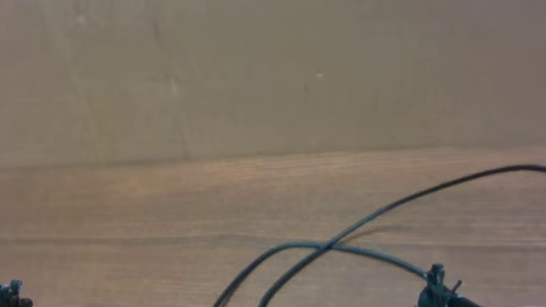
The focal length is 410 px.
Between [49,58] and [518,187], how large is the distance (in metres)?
0.599

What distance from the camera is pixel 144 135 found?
1.937ft

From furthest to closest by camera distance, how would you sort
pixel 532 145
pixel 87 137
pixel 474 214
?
1. pixel 87 137
2. pixel 532 145
3. pixel 474 214

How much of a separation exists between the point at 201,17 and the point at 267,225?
26.0 cm

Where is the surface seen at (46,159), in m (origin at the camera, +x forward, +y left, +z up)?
(0.633, 0.374, -0.011)

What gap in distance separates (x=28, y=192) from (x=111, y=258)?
238mm

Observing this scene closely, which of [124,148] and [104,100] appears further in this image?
[124,148]

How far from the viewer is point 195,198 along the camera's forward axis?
1.723 ft

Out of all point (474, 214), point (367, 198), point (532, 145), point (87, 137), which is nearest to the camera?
point (474, 214)

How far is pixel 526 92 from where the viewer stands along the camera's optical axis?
51.0 centimetres

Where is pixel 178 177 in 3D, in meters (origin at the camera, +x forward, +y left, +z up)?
(0.568, 0.134, -0.034)

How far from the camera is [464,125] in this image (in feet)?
1.768

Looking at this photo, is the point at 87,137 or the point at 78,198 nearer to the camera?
the point at 78,198

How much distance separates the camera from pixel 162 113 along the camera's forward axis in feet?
1.857

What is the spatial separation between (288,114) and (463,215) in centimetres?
23.2

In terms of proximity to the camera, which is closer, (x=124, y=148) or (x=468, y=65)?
(x=468, y=65)

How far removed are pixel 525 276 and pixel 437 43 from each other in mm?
252

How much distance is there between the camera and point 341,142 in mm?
567

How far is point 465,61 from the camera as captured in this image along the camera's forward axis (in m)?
0.494

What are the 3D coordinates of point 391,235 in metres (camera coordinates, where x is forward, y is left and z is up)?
(0.439, -0.119, -0.084)

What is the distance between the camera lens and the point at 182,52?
0.515 m

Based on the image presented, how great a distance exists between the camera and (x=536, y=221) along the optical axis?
43.5 cm

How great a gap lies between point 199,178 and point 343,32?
26.2 centimetres
